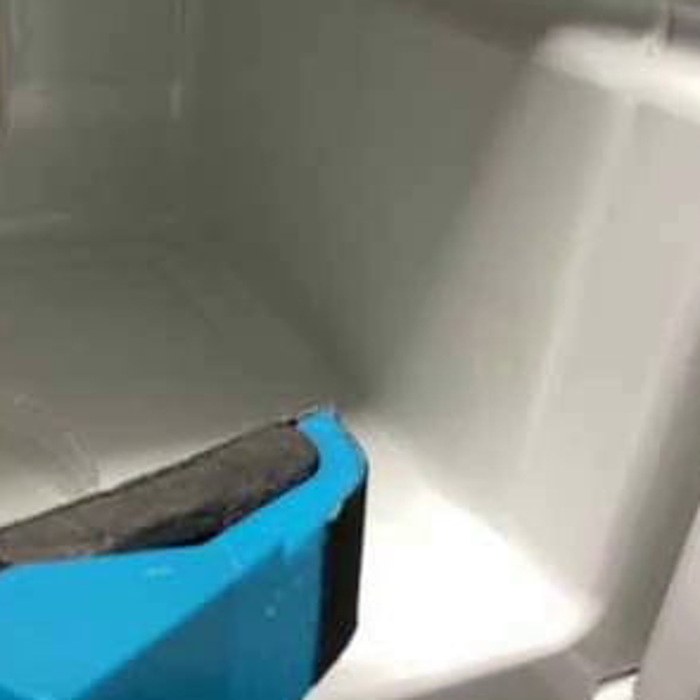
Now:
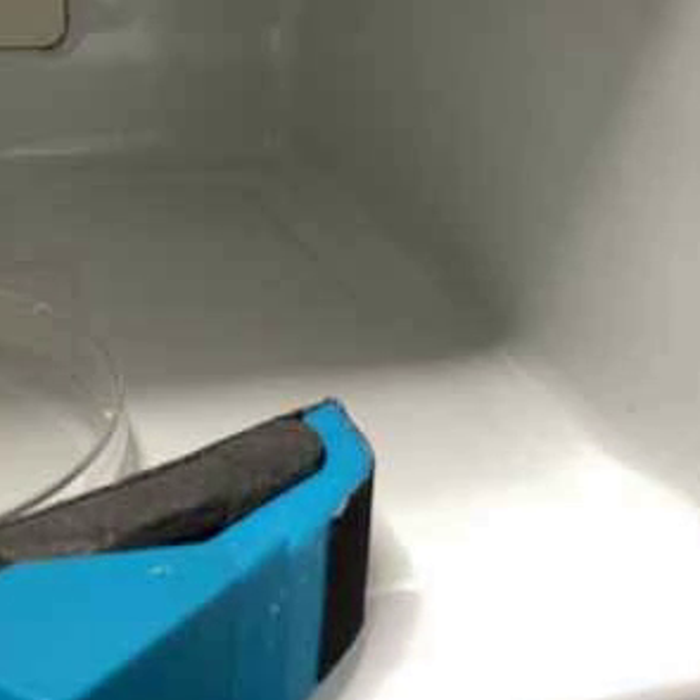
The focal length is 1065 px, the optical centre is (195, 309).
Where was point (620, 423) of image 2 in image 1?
[448, 471]
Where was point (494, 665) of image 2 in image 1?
[367, 654]
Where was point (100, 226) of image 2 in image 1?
[35, 303]
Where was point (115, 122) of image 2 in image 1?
[36, 204]
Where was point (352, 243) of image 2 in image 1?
[242, 314]
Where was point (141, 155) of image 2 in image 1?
[58, 231]
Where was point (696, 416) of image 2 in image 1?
[497, 470]
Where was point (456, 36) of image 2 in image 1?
[323, 165]
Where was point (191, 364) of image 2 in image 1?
[129, 430]
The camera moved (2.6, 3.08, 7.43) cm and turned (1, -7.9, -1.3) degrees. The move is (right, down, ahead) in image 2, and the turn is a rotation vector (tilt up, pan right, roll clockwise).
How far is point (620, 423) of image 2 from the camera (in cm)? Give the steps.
Match in image 1: (448, 471)
Lens distortion: small
With the camera's turn undone = (448, 471) rotated by (-1, 7.9, 1.3) degrees = (606, 505)
Parallax in y = 505 - 423 = 82 px
Pixels from centre = 505 - 309 = 196 px
Depth = (focal length * move down - pixels from centre * move ahead) / parallax = (1065 * 3.08 - 196 * 7.43) / 82 = (3280.2 - 1456.28) / 82 = 1823.92 / 82 = 22.2 cm
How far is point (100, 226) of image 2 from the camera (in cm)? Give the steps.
Match in image 1: (35, 303)
Lens distortion: small
With the camera's turn undone = (35, 303) rotated by (-1, 7.9, 1.3) degrees = (183, 320)
Parallax in y = 320 - 226 = 94 px
Pixels from centre = 320 - 309 = 11 px
Depth = (focal length * move down - pixels from centre * move ahead) / parallax = (1065 * 3.08 - 11 * 7.43) / 94 = (3280.2 - 81.73) / 94 = 3198.47 / 94 = 34.0 cm
